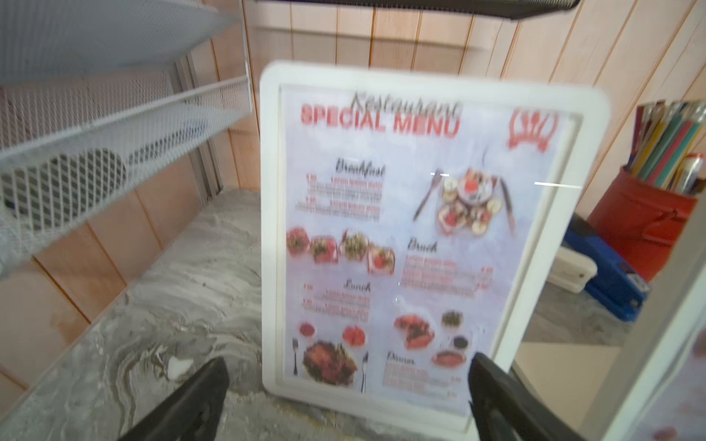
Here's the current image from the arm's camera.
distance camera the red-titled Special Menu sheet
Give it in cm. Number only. 14.0
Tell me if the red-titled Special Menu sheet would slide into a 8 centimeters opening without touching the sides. no
